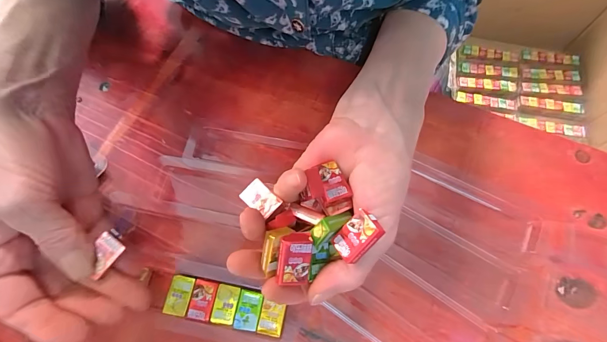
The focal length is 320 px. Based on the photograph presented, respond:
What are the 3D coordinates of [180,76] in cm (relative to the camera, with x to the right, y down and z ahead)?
(-11.8, -9.1, 30.3)

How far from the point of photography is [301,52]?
1.030 ft

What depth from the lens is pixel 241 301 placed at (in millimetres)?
221

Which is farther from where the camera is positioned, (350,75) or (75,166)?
(350,75)

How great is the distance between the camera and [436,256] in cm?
24.1

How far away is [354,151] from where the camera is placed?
18.1 cm

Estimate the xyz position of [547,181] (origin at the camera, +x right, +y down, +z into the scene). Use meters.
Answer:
(0.203, 0.009, 0.264)

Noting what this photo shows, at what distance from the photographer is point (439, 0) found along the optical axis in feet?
0.809

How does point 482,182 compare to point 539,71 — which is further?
point 539,71

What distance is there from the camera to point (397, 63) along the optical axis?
212mm

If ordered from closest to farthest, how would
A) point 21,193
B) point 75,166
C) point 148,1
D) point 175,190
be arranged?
1. point 21,193
2. point 75,166
3. point 175,190
4. point 148,1

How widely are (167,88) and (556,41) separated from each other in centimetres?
91.0

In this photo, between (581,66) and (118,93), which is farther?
(581,66)

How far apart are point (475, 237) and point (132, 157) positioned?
28.8 cm

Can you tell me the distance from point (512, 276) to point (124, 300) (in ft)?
0.869

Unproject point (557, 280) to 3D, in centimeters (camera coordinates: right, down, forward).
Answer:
(18.8, 8.1, 23.4)

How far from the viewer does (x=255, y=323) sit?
21.6 centimetres

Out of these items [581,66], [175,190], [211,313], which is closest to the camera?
[211,313]

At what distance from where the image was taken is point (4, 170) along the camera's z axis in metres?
0.151

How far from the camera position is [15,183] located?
0.501 feet

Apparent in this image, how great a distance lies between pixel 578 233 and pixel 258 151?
0.263m

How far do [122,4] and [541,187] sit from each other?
17.49 inches

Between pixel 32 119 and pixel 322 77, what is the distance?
0.221 meters
